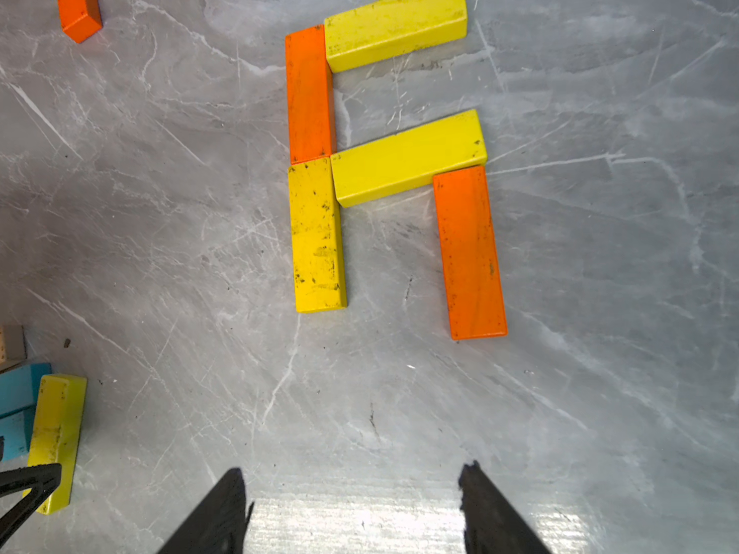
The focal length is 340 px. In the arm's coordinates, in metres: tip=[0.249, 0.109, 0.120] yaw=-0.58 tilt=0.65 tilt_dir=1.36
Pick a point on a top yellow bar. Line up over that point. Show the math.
Top yellow bar: at (395, 33)
Going straight down, the gripper lands at: (406, 413)
Gap right in the image ≈ -0.001 m
Gap up in the image ≈ 0.218 m
Image right, in the arm's axes = (cos(yaw), sin(yaw)) = (cos(-0.58), sin(-0.58)) = (0.836, -0.548)
Image up, in the arm's axes = (-sin(yaw), cos(yaw)) = (0.548, 0.836)
Move = gap right · image right + gap up · image up = -0.001 · (0.836, -0.548) + 0.218 · (0.548, 0.836) = (0.119, 0.183) m
Target = tip + move = (0.249, 0.109) + (0.119, 0.183) = (0.368, 0.292) m
Distance to move = √(0.119² + 0.183²) = 0.218 m
Already lined up (within 0.02 m)? 0.218 ≥ 0.02, so no
